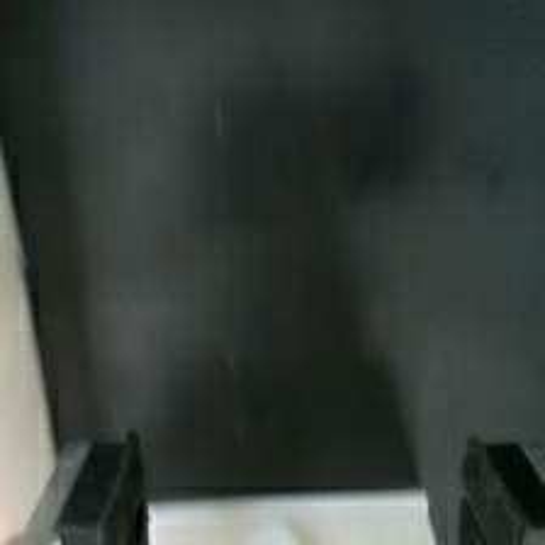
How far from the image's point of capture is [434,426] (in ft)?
0.430

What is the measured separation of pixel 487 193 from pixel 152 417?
10.6cm

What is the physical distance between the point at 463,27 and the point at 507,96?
0.017 metres

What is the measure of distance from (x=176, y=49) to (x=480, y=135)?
0.080 m

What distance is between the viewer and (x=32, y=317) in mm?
108

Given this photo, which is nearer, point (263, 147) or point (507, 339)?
point (263, 147)

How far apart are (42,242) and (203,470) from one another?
0.203ft

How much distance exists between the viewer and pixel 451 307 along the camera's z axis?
4.66 inches

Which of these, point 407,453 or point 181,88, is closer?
point 181,88

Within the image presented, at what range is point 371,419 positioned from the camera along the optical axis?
0.420 ft

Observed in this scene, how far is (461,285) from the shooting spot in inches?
4.59

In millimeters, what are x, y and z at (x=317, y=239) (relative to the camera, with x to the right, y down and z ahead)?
(12, -5, 108)

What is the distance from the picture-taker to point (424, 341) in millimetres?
121

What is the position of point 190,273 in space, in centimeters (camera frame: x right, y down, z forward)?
(-2.4, 0.1, 10.8)

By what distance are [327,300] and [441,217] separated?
0.115 feet

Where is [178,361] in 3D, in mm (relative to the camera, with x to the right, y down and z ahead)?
(-29, 16, 116)

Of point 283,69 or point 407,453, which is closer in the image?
point 283,69

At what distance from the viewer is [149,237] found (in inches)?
4.11

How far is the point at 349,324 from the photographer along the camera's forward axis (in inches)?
4.61

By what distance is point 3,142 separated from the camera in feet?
0.310
